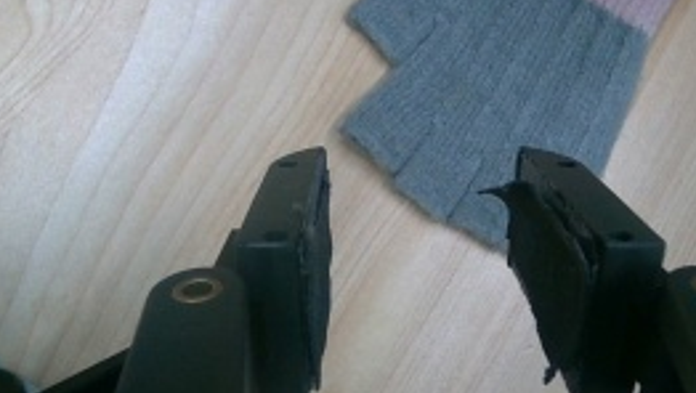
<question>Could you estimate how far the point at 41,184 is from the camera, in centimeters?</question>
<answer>19.0 centimeters.</answer>
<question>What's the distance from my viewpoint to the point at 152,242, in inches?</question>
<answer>7.5 inches.</answer>
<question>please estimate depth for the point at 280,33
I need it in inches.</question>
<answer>8.2 inches.</answer>
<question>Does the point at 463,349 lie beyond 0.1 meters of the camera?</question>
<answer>Yep.</answer>
